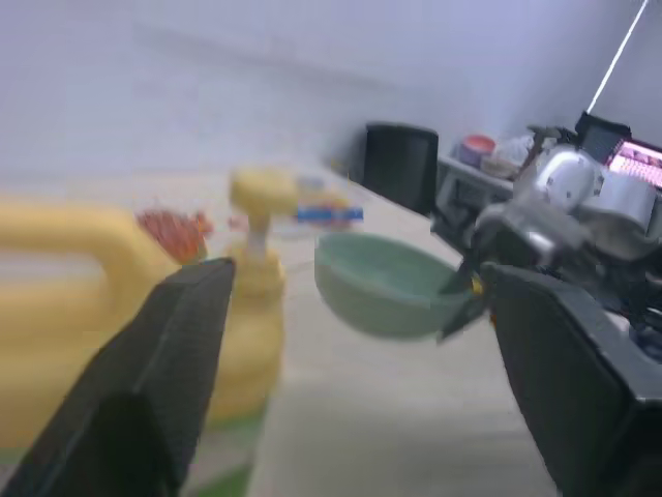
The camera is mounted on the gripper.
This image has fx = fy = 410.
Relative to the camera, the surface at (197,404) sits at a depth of 0.074 meters.
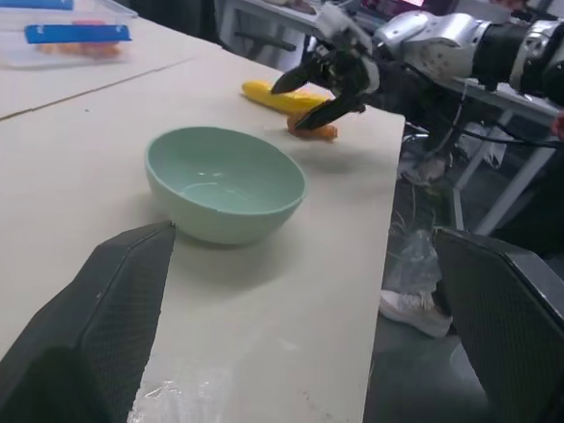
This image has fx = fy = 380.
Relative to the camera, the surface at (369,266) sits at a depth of 0.336 meters.
